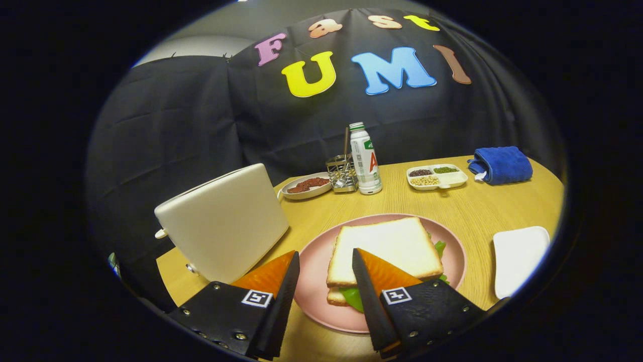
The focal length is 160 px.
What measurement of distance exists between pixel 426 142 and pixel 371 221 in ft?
1.862

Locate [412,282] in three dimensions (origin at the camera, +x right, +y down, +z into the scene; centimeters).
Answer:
(5.5, 7.0, 7.8)

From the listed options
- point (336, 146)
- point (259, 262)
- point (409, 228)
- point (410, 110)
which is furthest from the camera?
point (336, 146)

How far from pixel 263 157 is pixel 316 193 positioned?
643 millimetres

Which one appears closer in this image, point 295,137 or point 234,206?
point 234,206

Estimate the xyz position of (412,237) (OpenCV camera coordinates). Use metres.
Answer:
(0.100, 0.066, 0.164)

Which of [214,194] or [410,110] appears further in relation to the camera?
[410,110]

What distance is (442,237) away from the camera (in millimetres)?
174

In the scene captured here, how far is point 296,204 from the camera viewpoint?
19.40 inches

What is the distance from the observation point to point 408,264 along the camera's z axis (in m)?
0.130

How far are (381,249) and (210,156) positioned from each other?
40.30 inches

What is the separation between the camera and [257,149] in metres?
0.966

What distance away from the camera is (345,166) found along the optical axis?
45.7cm

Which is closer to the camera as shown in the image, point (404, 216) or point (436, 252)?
point (436, 252)

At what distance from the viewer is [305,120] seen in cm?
79.0

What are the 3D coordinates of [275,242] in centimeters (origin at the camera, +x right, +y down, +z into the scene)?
(-10.1, 12.5, 29.8)

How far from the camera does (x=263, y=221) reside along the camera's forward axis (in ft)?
0.917

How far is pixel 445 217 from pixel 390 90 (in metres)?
0.649

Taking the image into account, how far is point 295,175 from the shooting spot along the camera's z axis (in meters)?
0.948

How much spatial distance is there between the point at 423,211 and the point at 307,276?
0.249 meters

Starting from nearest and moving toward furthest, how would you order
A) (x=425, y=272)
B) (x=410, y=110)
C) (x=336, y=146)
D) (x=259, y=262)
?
1. (x=425, y=272)
2. (x=259, y=262)
3. (x=410, y=110)
4. (x=336, y=146)

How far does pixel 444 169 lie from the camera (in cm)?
39.2

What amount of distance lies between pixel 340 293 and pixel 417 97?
2.594ft
